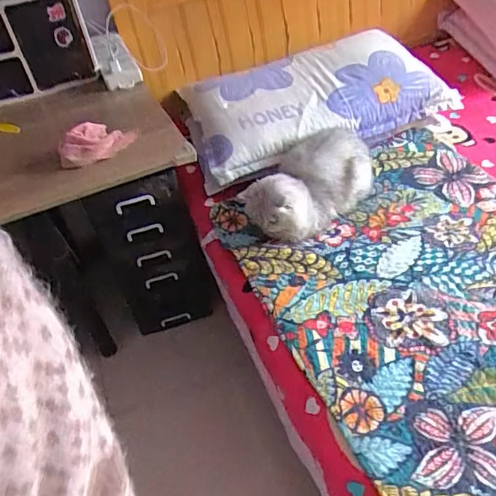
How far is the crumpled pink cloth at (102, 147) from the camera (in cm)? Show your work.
Endpoints: (58, 153), (137, 130)
Actual size ≈ 16.5 cm
Size in the image = √((137 − 58)² + (153 − 130)²) = 82 px
Focal length ≈ 480 px
Depth = focal length × actual size / size in the image = 480 × 16.5 / 82 = 96.6 cm
